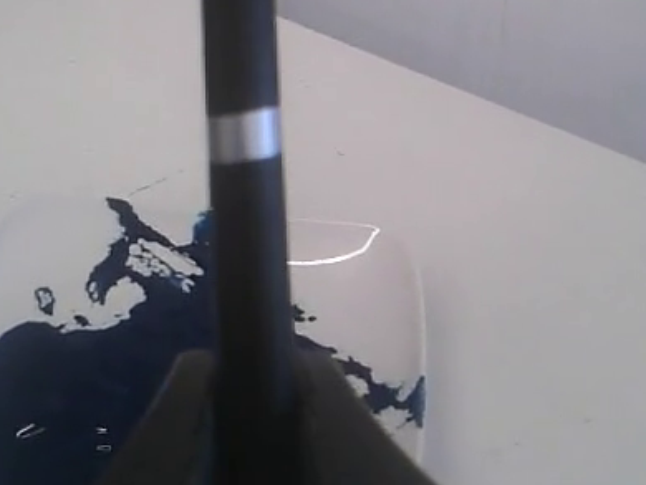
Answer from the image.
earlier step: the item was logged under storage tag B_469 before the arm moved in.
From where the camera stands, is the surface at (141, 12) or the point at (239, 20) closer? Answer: point at (239, 20)
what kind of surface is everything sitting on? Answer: it's a plain, pale surface that looks like a tabletop.
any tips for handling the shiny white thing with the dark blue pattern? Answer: hold it gently by the edges, since its glossy surface could be slippery or scratch.
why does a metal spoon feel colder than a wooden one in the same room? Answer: metal conducts heat away from your hand faster than wood does, so it feels colder.
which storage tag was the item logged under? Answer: it was logged under storage tag B_469.
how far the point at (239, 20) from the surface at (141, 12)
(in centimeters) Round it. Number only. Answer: 71
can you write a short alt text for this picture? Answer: a dark rod with a silver band stands in front of a glossy white object with a dark blue, map-like pattern.
